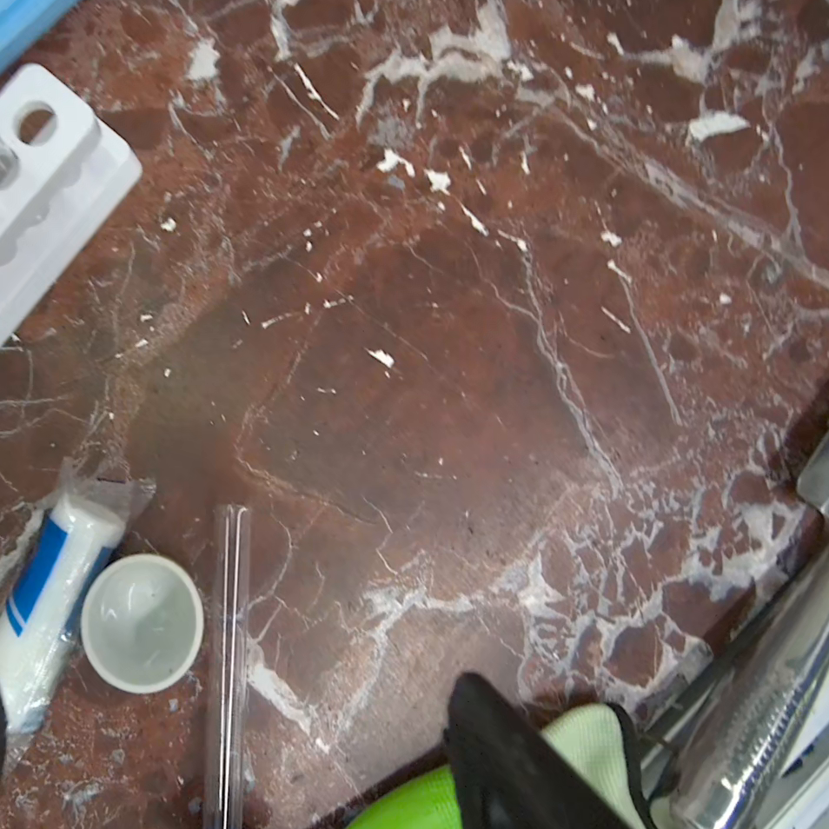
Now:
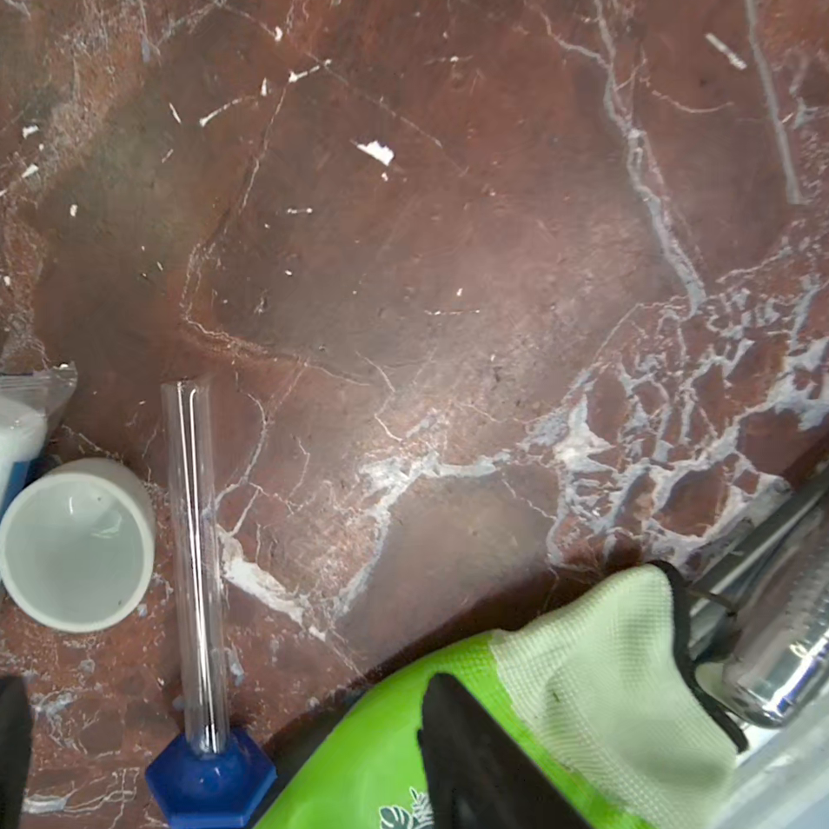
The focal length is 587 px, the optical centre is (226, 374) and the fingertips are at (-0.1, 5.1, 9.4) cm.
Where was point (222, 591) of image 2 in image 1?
[244, 694]
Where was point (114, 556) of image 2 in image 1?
[170, 632]
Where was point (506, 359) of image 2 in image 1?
[477, 516]
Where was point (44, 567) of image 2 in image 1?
[112, 636]
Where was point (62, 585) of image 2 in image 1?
[124, 651]
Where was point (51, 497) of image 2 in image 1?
[128, 577]
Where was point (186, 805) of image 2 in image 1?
out of view
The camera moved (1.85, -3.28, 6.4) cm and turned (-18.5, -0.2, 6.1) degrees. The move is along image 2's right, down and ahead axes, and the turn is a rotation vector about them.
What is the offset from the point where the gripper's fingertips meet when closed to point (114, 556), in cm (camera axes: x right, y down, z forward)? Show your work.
Match in image 1: (170, 632)
Lens distortion: small
Without the rotation = (170, 632) rotated by (18.5, 0.2, -6.1) degrees = (192, 432)
Parallax in y = 432 - 556 = -124 px
Pixels from centre = 432 - 374 = 58 px
Depth = (focal length * move down - pixels from centre * move ahead) / parallax = (587 * (-3.28) - 58 * 6.4) / (-124) = (-1925.36 - 371.2) / (-124) = -2296.56 / (-124) = 18.5 cm
Right of the camera ~ -3.5 cm
Down from the camera ~ 5.4 cm
Offset = (right, down, depth) - fingertips = (-3.5, 5.4, 18.5) - (-0.1, 5.1, 9.4) = (-3.4, 0.3, 9.1) cm
Between the fingers? no
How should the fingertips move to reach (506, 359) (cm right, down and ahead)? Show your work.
Match in image 1: (477, 516)
Lens distortion: small, but non-square pixels can throw off triangulation
Estimated depth ~ 19.4 cm
Right of the camera = (x - centre x) * depth / focal length = (506 - 226) * 19.4 / 587 = 9.3 cm
Down from the camera = (y - centre y) * depth / focal length = (359 - 374) * 19.4 / 587 = -0.5 cm
Offset = (right, down, depth) - fingertips = (9.3, -0.5, 19.4) - (-0.1, 5.1, 9.4) = (9.4, -5.6, 10.0) cm
Between the fingers? no
